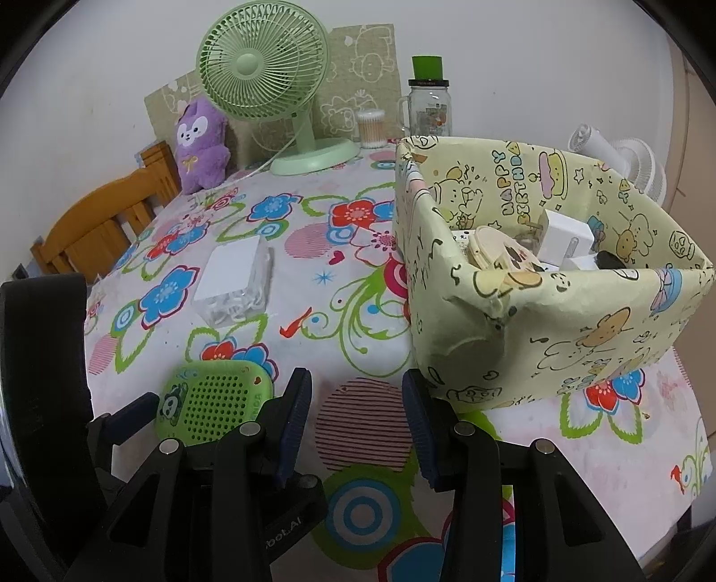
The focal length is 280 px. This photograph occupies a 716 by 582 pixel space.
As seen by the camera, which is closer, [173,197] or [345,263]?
[345,263]

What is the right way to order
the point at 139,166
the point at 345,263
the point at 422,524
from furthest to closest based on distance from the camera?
1. the point at 139,166
2. the point at 345,263
3. the point at 422,524

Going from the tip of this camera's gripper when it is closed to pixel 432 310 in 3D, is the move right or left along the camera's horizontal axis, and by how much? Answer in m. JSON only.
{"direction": "right", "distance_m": 0.023}

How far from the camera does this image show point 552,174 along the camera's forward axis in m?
0.162

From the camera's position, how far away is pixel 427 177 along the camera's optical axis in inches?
7.02

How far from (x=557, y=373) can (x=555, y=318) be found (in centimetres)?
5.1

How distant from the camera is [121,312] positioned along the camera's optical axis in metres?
0.246

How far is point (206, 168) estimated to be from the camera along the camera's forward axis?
45.0 cm

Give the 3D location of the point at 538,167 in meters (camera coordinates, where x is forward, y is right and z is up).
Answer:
(0.162, 0.143, 0.110)

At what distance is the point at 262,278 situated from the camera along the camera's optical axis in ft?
0.718

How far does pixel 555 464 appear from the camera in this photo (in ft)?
0.171

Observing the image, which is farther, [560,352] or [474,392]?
[474,392]

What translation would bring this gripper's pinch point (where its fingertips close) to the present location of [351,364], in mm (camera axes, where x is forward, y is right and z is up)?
(39, -4, 1)

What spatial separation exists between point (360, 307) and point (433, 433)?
0.131 metres

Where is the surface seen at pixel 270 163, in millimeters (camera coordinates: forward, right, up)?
(503, -179, 302)

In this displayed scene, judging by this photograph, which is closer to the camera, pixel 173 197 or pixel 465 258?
pixel 465 258

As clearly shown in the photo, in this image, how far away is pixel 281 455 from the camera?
0.069 meters

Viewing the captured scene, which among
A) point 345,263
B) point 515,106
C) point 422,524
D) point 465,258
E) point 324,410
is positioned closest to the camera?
point 465,258

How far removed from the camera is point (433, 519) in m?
0.099

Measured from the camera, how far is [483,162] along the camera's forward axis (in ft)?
0.544

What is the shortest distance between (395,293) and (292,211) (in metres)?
0.195

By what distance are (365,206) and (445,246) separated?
250 millimetres

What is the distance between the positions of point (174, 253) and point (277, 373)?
0.267 meters

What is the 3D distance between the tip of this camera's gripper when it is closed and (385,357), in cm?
4.3

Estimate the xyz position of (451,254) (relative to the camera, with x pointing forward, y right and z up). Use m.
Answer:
(0.073, 0.027, 0.014)

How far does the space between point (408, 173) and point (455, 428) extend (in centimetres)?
11.0

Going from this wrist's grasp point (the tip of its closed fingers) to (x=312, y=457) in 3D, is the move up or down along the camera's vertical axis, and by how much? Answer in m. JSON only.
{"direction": "down", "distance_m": 0.044}
